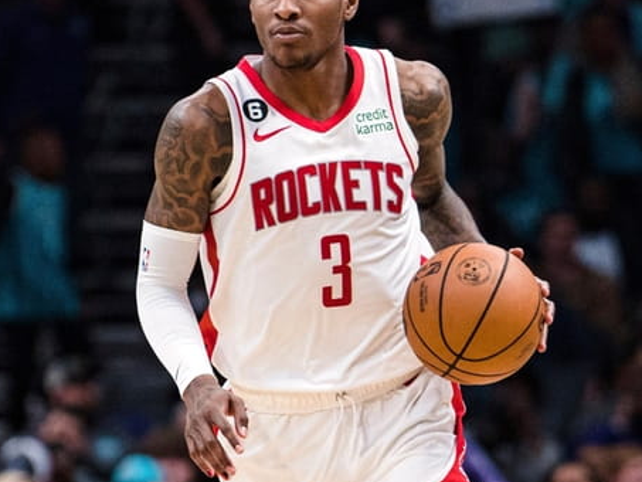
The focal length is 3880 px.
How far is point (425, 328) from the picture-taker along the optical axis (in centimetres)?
1132

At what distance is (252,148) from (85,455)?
10500 millimetres

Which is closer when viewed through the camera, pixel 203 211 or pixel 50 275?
pixel 203 211

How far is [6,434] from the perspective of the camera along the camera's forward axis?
24.7 m

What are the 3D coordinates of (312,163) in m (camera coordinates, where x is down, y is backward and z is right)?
(-0.23, -11.65, -0.03)

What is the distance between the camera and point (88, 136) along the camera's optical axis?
1144 inches

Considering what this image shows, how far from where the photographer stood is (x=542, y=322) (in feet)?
37.9

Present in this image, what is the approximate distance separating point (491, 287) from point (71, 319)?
13916 millimetres

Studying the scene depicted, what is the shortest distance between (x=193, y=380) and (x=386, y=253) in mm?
920

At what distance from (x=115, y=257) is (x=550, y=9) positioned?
490 cm

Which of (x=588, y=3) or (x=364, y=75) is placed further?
(x=588, y=3)

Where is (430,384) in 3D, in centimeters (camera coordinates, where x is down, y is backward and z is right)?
(45, -1201, 34)

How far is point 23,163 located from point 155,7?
228 inches

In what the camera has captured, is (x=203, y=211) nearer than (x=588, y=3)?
Yes

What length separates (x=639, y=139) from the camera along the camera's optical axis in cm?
2535

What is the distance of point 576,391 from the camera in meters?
23.7

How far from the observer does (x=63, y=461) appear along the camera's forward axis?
21311 mm

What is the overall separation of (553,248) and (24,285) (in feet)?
11.6

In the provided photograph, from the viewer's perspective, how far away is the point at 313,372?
459 inches

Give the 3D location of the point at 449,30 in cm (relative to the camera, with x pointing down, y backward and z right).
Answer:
(-145, -2672, 89)

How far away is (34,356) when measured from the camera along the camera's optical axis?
25.0m
